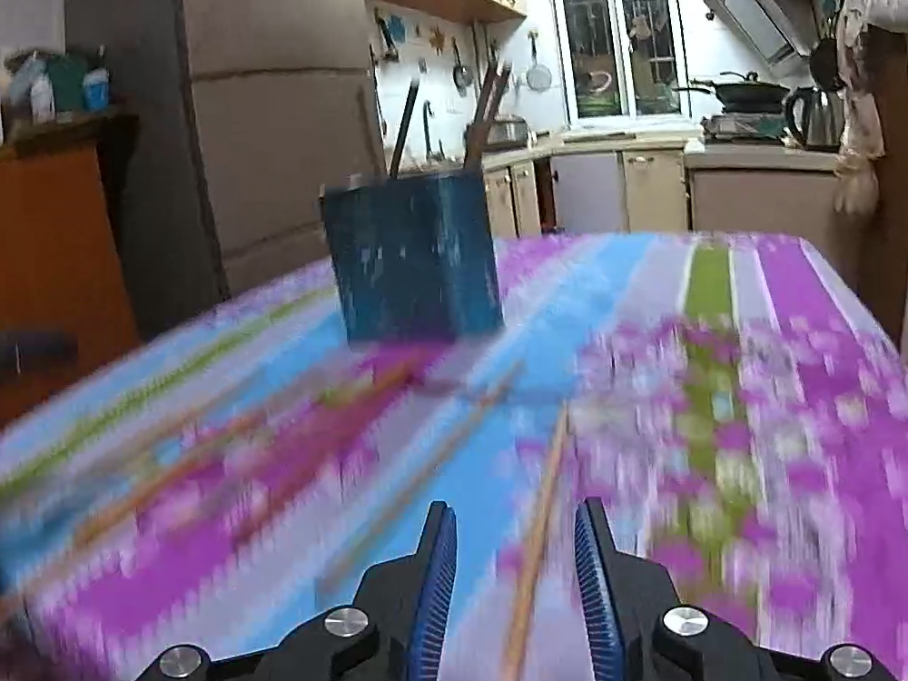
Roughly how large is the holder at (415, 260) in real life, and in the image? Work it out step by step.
True span ≈ 13.3 cm
Edge pixels: (399, 177), (425, 339)
Span in the image = √((425 − 399)² + (339 − 177)²) = 164 px
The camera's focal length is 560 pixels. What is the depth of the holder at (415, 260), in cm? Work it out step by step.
Depth = focal length × true span ÷ span in the image = 560 × 13.3 ÷ 164 = 45.4 cm
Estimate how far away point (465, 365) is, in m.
0.404
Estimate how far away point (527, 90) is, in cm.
322.0
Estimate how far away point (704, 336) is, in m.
0.388
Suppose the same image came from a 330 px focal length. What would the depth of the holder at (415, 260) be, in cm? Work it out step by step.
Depth = focal length × true span ÷ span in the image = 330 × 13.3 ÷ 164 = 26.8 cm
